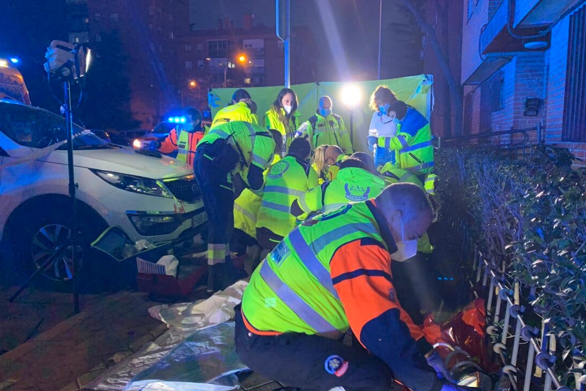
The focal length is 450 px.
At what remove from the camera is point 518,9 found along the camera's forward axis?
6.85 metres

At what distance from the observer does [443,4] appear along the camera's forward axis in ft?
57.8

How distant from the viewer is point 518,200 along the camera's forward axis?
2.68m

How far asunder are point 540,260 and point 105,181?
4.14m

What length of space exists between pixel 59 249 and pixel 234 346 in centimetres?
245

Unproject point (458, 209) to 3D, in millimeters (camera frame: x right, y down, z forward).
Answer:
(1826, 152, 4969)

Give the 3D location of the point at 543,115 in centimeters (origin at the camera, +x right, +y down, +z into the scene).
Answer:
(447, -142, 803)

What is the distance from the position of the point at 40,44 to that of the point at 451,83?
2358 centimetres

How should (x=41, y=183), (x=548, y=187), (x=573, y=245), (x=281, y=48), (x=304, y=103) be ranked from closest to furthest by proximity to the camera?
(x=573, y=245) → (x=548, y=187) → (x=41, y=183) → (x=304, y=103) → (x=281, y=48)

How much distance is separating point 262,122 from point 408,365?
7725 mm

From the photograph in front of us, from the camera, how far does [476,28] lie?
1098 centimetres

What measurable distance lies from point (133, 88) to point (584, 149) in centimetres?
4416

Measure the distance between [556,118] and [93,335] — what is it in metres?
7.31

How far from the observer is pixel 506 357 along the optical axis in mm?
2535

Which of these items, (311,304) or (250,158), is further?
(250,158)

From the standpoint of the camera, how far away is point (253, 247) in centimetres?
516

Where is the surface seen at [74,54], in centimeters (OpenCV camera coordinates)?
(-206, -133, 435)

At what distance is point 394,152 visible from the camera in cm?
576

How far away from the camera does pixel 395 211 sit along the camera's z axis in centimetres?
208

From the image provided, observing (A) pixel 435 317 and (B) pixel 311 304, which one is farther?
(A) pixel 435 317

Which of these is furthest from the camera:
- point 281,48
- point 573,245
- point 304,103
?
point 281,48

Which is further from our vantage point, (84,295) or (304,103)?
(304,103)

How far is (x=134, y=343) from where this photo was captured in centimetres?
369
